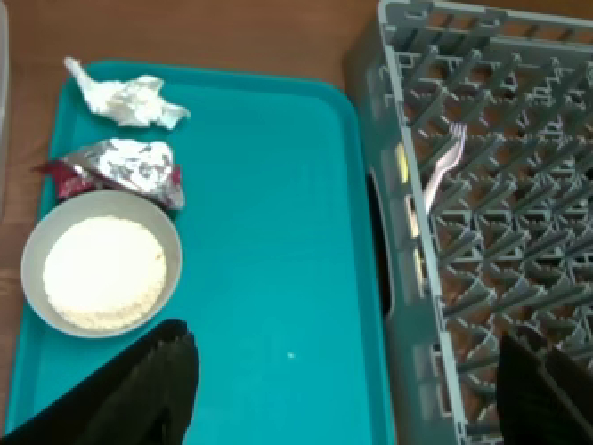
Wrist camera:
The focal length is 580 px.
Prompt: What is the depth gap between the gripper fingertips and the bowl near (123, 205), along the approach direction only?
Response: About 35.0 cm along the axis.

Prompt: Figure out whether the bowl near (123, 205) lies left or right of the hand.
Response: left

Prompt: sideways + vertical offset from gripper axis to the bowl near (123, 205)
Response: It's 19.3 cm to the left and 19.3 cm down in the gripper's frame.

